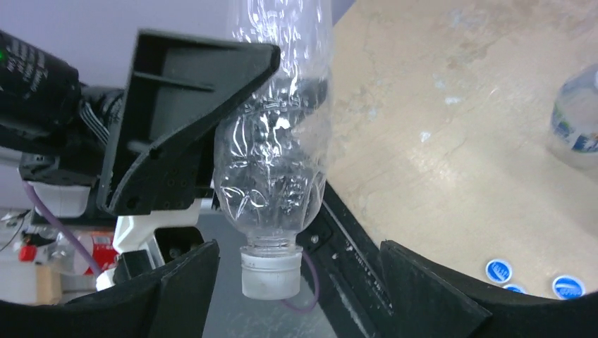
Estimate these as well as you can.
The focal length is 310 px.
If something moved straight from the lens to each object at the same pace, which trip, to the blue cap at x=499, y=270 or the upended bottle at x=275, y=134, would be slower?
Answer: the blue cap
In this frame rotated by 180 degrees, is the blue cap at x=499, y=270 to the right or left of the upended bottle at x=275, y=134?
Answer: left
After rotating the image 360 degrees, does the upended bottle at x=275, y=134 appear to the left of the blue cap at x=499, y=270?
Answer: yes
